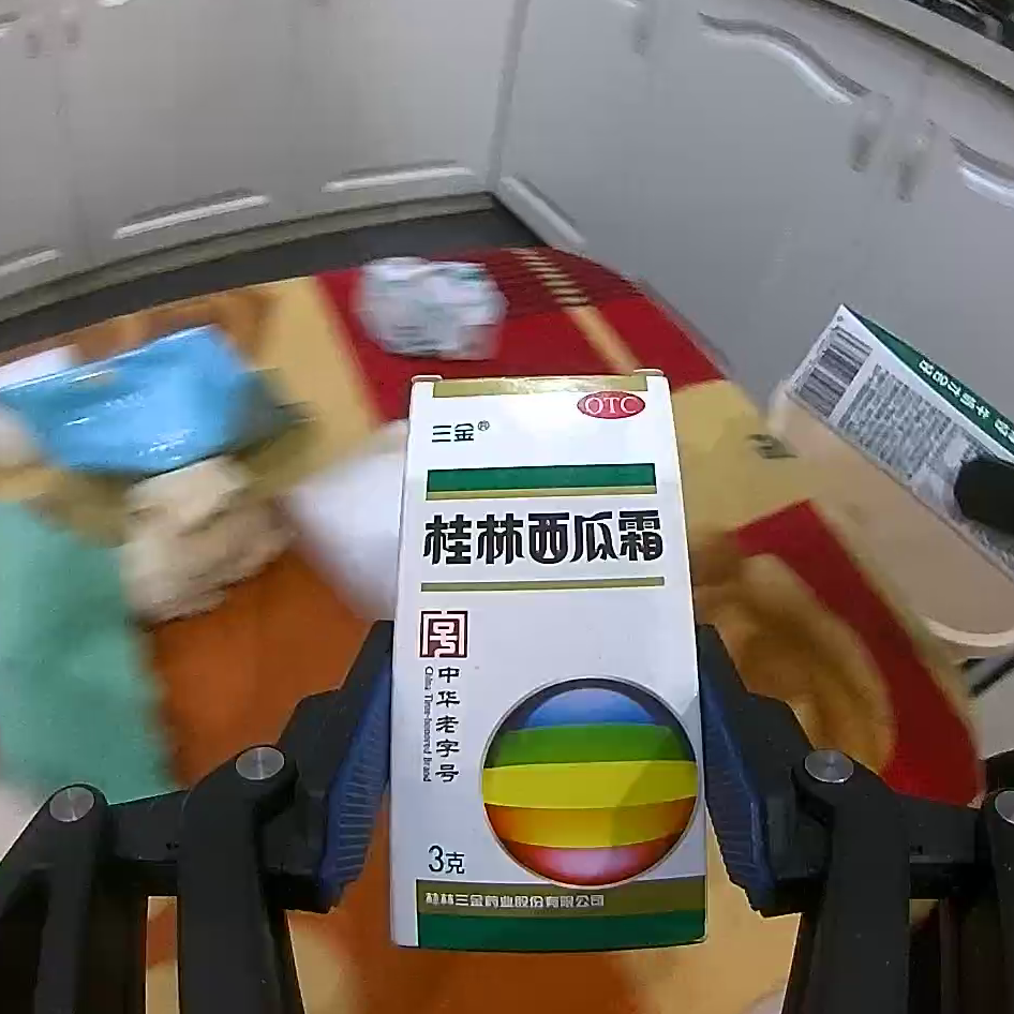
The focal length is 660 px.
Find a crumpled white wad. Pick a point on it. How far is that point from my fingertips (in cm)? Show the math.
Where the fingertips would meet: pixel (541, 657), depth ≈ 13.1 cm
Crumpled white wad: pixel (430, 309), depth ≈ 29.5 cm
Ahead = object depth − fingertip depth = 29.5 − 13.1 = 16.4 cm
Right of the fingertips ≈ -5.2 cm
Down from the fingertips ≈ -11.6 cm
Distance = √(ahead² + right² + down²) = √(16.4² + (-5.2)² + (-11.6)²) = 20.7 cm
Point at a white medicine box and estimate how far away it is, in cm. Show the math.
Position in the image: (548, 662)
Opposite edges: (391, 666), (698, 660)
Apparent size = √((698 − 391)² + (666 − 660)²) = 307 px
Physical size ≈ 4.9 cm
Depth = focal length × physical size / apparent size = 660 × 4.9 / 307 = 10.5 cm
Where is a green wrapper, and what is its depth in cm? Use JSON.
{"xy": [49, 641], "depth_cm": 15.1}
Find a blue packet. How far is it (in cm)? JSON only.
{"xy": [146, 405], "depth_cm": 19.9}
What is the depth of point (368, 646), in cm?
10.5
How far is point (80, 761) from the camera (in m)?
0.140
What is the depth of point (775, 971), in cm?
15.7
